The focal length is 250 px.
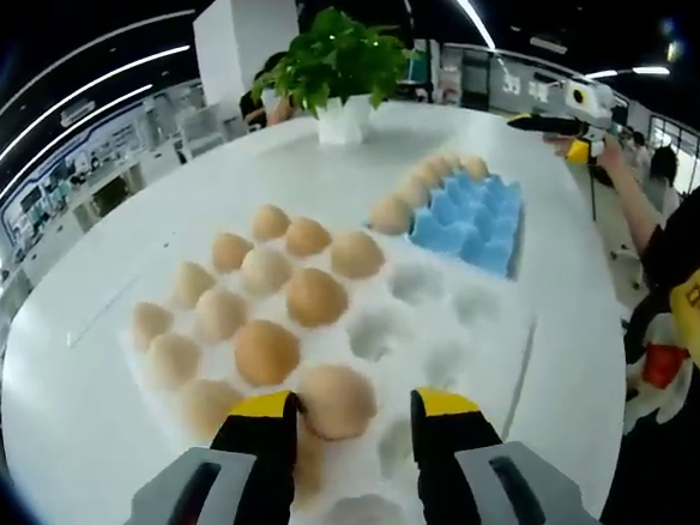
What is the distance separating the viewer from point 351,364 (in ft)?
0.458

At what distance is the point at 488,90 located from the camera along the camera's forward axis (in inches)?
156.58

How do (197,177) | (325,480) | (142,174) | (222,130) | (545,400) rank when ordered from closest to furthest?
(325,480) < (545,400) < (197,177) < (142,174) < (222,130)

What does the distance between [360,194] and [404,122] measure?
2.047 feet

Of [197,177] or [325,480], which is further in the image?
[197,177]

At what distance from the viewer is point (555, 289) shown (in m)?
0.199

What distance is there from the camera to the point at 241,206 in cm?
38.3

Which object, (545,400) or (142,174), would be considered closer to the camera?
(545,400)

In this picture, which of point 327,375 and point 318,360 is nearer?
point 327,375

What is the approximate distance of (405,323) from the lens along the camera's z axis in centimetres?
15.9

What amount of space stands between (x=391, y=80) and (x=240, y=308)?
1.812 feet

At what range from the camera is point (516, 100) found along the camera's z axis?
374.0cm

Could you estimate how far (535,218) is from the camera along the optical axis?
29.6 centimetres

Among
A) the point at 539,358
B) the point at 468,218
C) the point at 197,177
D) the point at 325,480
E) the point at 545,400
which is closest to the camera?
the point at 325,480

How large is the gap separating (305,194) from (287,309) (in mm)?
257

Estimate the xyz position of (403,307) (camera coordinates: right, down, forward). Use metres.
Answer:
(0.036, 0.030, 0.168)

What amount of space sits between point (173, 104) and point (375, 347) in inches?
243.88

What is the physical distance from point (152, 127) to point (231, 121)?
37.95 inches

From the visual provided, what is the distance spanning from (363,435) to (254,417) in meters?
0.059

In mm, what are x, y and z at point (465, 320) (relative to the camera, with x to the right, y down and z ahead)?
(78, 38, 155)

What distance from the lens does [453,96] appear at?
14.776ft

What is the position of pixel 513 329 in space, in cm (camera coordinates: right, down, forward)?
(11.3, 4.5, 14.5)

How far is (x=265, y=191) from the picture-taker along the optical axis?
16.39 inches
